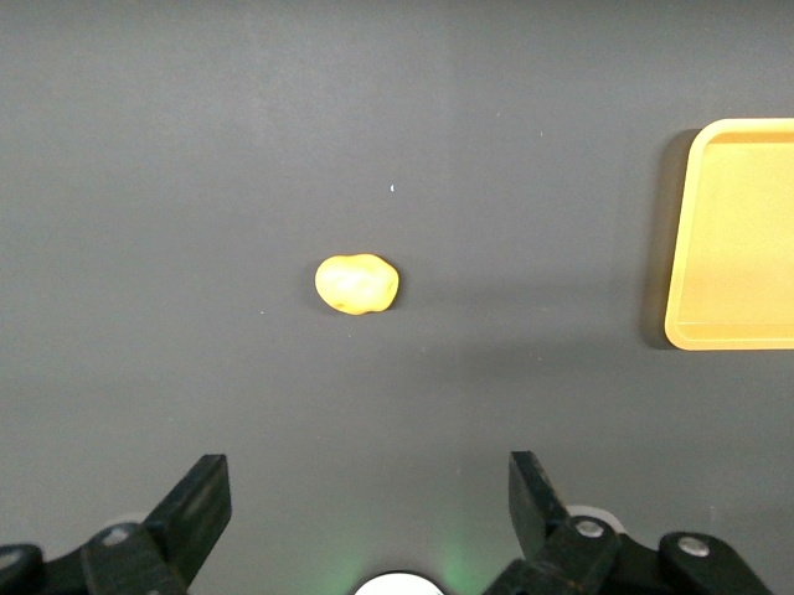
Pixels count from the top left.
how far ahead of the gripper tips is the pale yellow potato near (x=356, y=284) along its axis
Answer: ~14.5 inches
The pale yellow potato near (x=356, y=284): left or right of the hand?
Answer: left
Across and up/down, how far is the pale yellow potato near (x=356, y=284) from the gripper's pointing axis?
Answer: 1.5 inches to the left, 2.0 inches up
